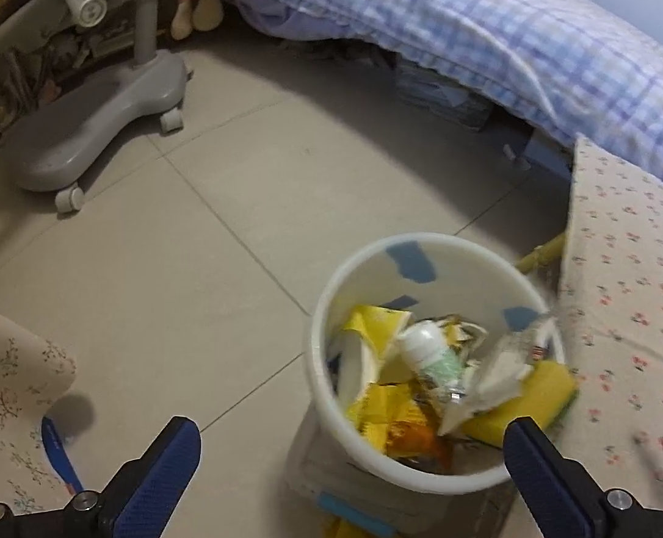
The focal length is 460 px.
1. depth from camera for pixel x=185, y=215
I'd say 688 mm.
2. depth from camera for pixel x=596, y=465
I'd say 176 mm.
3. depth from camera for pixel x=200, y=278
I'd say 609 mm.
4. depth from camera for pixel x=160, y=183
I'd say 738 mm.
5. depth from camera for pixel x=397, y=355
I'd say 282 mm.
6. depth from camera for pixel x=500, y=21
I'd say 502 mm.
